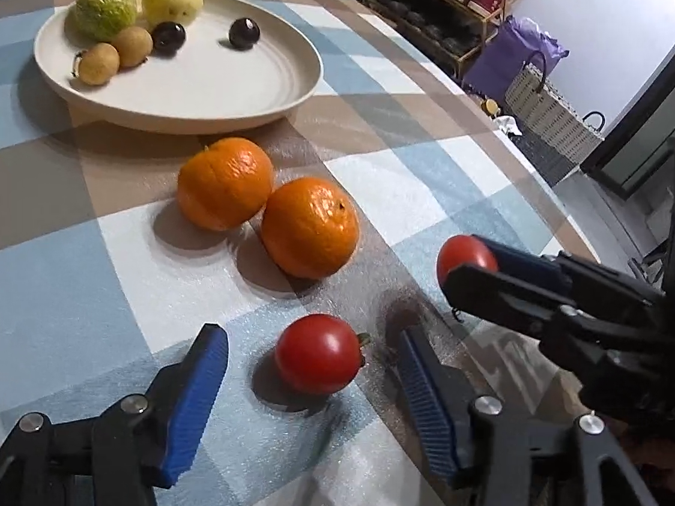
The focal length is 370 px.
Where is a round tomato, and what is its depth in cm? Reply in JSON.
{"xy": [319, 353], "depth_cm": 13.6}
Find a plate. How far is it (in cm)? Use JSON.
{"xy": [214, 99], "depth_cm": 24.5}
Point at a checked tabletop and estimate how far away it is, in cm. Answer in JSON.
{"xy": [21, 232], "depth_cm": 14.0}
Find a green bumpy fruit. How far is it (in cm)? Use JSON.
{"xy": [106, 7], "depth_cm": 20.7}
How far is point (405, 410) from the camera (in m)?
0.165
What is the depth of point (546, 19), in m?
1.359
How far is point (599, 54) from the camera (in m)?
1.230
